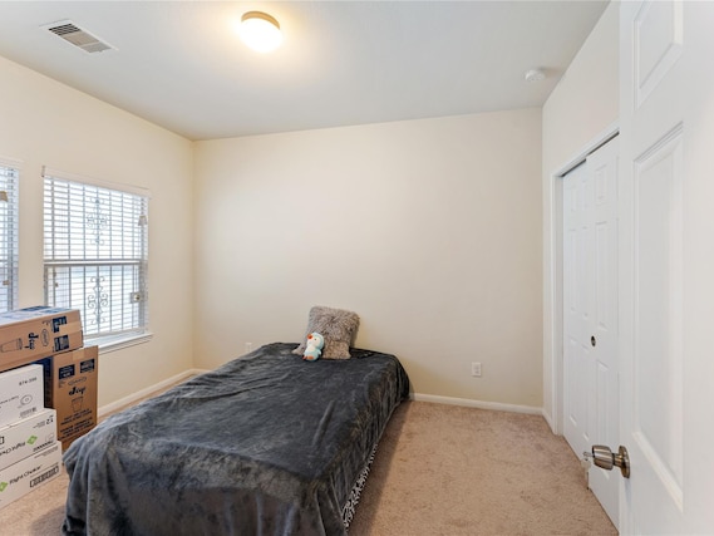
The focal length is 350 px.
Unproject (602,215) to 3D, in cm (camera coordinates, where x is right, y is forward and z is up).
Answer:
(138, 195, 30)

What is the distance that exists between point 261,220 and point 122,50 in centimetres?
182

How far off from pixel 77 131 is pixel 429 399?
149 inches

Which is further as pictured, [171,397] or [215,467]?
[171,397]

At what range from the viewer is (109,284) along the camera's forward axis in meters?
3.21

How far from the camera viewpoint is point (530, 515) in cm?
186

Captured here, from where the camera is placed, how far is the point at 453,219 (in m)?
3.23

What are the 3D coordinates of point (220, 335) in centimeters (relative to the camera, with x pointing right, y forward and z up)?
(-155, 398, -77)

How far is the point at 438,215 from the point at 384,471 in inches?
84.5

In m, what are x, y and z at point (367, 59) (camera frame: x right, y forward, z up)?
(0.07, 2.32, 1.38)

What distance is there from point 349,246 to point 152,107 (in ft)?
7.03

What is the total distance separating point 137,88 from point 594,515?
4124 millimetres

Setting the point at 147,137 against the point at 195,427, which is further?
the point at 147,137

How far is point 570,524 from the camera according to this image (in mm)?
1790

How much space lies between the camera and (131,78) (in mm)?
2602

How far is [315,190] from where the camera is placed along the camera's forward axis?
3.60 m

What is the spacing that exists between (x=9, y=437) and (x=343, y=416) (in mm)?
1846

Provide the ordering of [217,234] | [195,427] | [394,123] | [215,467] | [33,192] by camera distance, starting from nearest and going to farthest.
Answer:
[215,467], [195,427], [33,192], [394,123], [217,234]

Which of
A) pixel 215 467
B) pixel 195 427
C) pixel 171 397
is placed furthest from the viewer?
pixel 171 397

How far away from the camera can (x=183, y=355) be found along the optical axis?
13.0 ft

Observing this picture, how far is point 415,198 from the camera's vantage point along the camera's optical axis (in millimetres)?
3311

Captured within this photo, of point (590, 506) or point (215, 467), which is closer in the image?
point (215, 467)

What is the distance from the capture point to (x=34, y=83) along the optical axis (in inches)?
100
